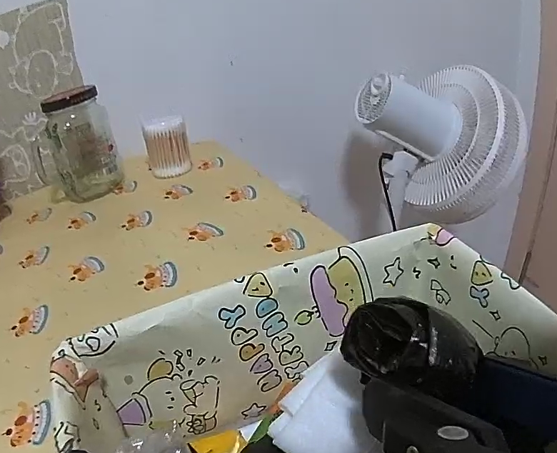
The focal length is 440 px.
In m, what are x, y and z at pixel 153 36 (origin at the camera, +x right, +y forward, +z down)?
(-0.174, 0.603, -0.297)

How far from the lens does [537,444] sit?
11.7cm

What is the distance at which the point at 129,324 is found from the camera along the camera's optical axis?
0.538 ft

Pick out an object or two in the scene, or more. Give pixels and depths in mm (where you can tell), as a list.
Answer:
- white folded cloth [331, 422]: 140 mm
- cotton swab tub [167, 147]: 555 mm
- glass jar [81, 143]
- white floor fan [453, 143]: 682 mm
- black plastic roll [410, 336]: 124 mm
- cartoon-printed storage box [153, 336]: 168 mm

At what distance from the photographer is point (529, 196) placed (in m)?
1.119

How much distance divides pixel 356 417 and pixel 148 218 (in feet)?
1.218

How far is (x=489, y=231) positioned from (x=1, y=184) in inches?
46.79

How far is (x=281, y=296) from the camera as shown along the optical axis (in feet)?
0.631

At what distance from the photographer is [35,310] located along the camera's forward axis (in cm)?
33.9

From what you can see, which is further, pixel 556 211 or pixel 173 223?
pixel 556 211

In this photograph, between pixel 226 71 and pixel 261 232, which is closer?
pixel 261 232

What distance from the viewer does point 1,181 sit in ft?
1.857

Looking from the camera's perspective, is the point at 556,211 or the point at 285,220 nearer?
the point at 285,220

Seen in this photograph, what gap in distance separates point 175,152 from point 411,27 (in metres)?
0.563

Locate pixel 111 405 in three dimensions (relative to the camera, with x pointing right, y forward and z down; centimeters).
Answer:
(-7.2, 16.8, 7.5)

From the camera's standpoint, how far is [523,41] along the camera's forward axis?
93.1cm

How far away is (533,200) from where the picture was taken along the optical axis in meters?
1.111

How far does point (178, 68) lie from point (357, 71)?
33.4 cm
